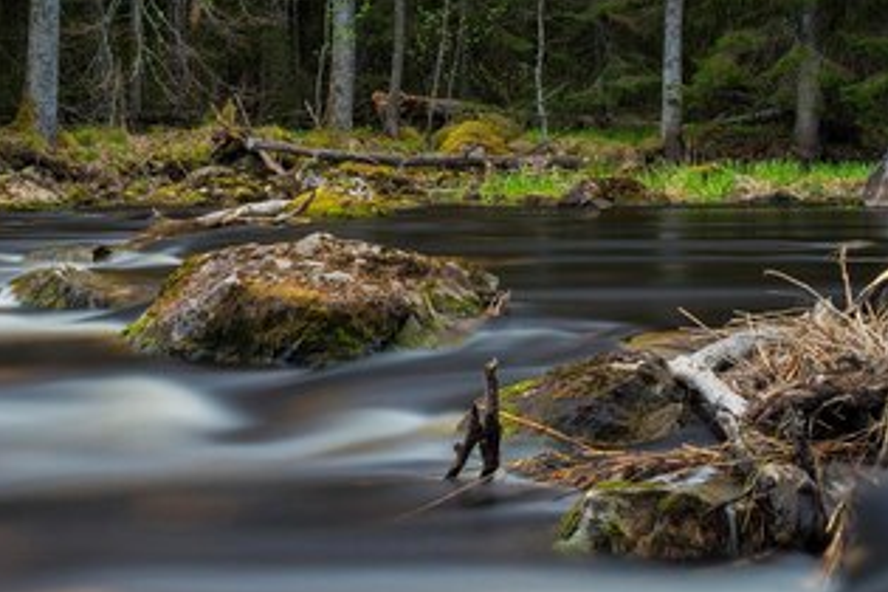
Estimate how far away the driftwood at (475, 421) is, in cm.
357.8
